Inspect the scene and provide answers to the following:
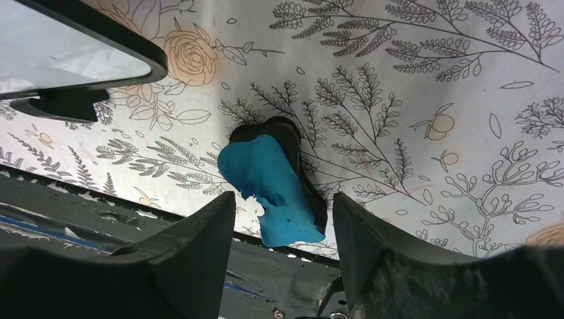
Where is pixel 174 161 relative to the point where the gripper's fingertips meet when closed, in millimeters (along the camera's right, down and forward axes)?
(-66, -18, 25)

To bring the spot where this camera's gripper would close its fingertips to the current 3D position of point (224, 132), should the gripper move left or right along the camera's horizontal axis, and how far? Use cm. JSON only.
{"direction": "left", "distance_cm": 3.1}

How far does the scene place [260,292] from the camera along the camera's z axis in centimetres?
23.6

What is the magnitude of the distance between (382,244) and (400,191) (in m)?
0.084

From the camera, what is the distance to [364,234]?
9.1cm

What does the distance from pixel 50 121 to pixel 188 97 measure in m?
0.099

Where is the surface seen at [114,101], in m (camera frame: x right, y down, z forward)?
(-0.093, -0.034, 0.157)

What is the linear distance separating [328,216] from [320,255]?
41mm

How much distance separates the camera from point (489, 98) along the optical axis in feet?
0.392

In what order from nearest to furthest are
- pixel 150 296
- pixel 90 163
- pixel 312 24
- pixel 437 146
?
1. pixel 150 296
2. pixel 312 24
3. pixel 437 146
4. pixel 90 163

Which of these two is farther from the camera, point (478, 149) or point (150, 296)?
point (478, 149)

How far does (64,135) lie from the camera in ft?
0.590

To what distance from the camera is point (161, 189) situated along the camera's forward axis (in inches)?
7.52

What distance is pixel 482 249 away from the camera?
0.553ft

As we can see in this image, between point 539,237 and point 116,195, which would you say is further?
point 116,195

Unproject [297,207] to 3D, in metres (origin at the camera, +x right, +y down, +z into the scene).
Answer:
(0.006, 0.022, 0.144)

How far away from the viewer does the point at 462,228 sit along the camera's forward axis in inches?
6.39

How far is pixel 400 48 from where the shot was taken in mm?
115

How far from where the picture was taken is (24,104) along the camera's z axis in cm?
12.1

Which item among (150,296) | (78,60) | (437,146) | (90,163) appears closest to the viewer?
(150,296)

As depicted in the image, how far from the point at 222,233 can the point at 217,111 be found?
0.064 meters

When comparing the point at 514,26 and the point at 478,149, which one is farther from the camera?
the point at 478,149

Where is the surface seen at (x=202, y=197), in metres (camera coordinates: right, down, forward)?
(-0.054, 0.023, 0.188)

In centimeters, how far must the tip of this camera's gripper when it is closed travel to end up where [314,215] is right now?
2.0

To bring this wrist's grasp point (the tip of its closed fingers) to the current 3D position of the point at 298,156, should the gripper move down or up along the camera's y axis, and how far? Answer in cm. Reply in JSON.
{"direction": "up", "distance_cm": 2.1}

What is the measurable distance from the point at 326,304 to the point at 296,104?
0.527ft

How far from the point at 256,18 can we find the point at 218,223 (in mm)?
85
